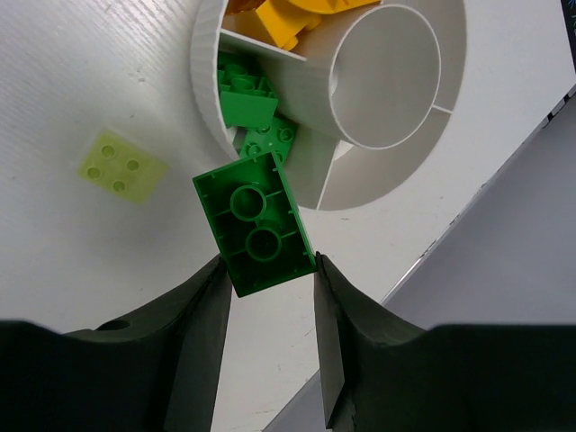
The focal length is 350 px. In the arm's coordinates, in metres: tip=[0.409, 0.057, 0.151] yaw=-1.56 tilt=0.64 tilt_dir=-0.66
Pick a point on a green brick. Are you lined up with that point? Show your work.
Green brick: at (248, 204)
Going straight down, the gripper lands at: (273, 260)
Offset right in the image ≈ -0.013 m
Offset up in the image ≈ 0.030 m
Image right, in the arm's axes = (cos(yaw), sin(yaw)) = (cos(-1.56), sin(-1.56)) = (0.011, -1.000)
Image up, in the arm's axes = (-sin(yaw), cos(yaw)) = (1.000, 0.011)
Move = offset right × image right + offset up × image up = -0.013 × (0.011, -1.000) + 0.030 × (1.000, 0.011) = (0.030, 0.013) m
New position = tip + move = (0.409, 0.057) + (0.030, 0.013) = (0.439, 0.070) m
Distance to move = √(0.030² + 0.013²) = 0.033 m
Lined up (within 0.02 m)? 0.033 ≥ 0.02, so no
